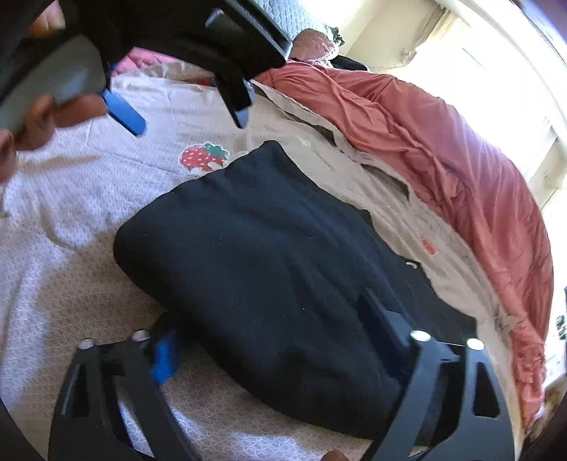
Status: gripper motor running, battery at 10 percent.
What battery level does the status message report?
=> 10 percent
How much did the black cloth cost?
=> The photo can't tell me that.
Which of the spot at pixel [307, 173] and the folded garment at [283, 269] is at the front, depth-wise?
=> the folded garment at [283, 269]
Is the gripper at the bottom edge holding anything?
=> It doesn't appear to be holding anything.
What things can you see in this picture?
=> A folded black cloth on a pale textured bed cover with a strawberry print, a bunched coral-pink cloth, parts of black grippers and some fingers.
